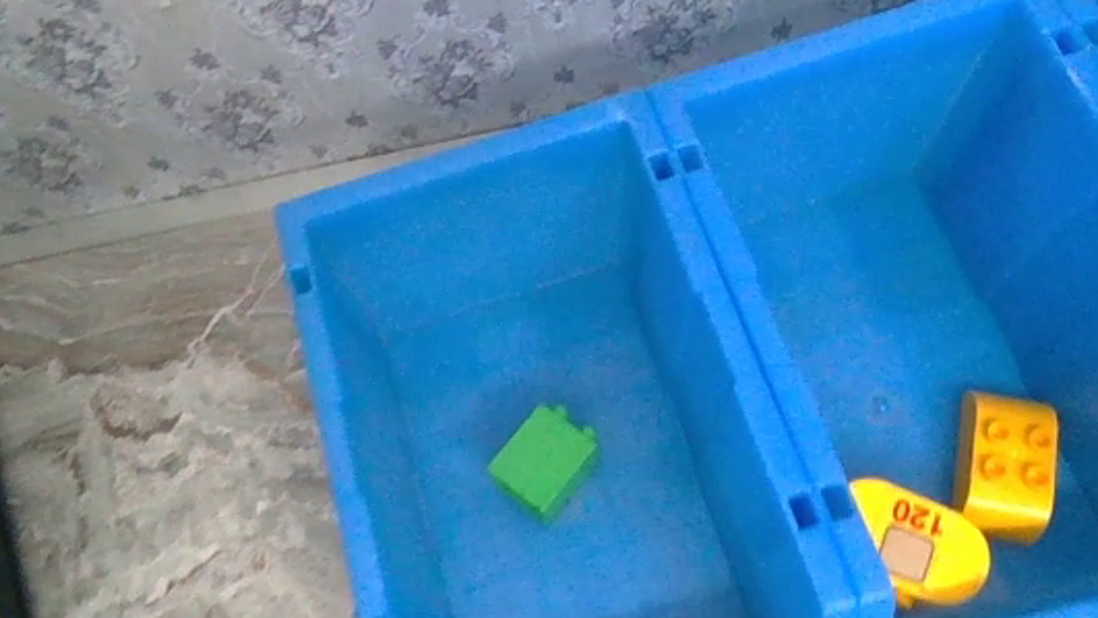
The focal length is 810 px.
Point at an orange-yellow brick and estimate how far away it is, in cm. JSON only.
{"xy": [1008, 435], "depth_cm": 33.8}
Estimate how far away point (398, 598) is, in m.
0.287
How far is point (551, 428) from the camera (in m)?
0.357
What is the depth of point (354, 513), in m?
0.277
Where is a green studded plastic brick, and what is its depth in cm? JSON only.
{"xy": [546, 455], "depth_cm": 35.3}
